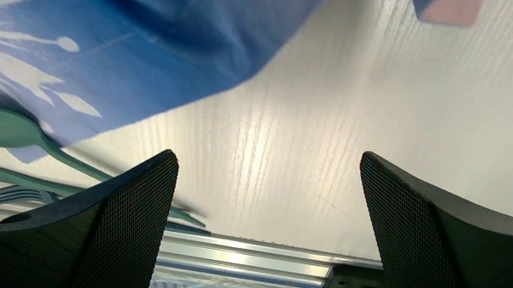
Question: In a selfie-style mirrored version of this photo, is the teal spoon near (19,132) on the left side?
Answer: no

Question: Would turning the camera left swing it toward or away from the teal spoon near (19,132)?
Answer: toward

